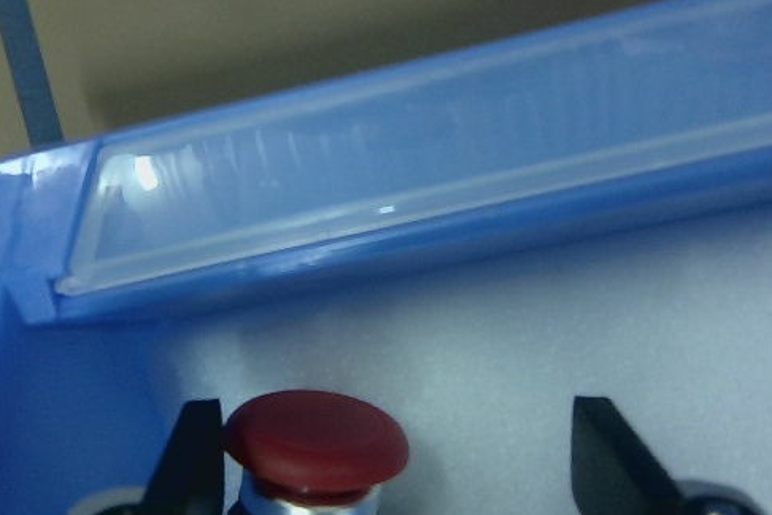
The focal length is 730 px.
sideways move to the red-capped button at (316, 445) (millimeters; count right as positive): -16
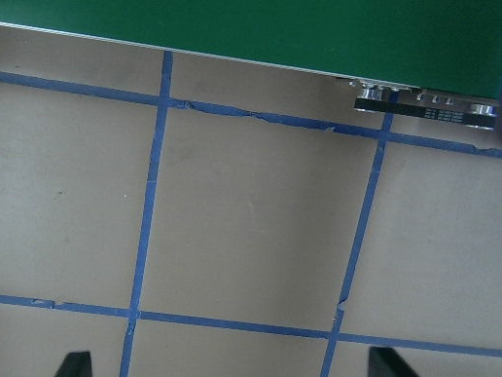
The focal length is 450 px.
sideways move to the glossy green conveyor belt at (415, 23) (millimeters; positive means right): 179
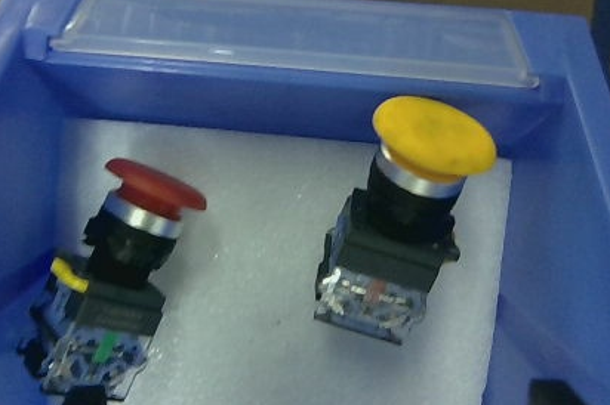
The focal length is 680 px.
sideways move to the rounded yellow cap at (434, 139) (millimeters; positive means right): 39
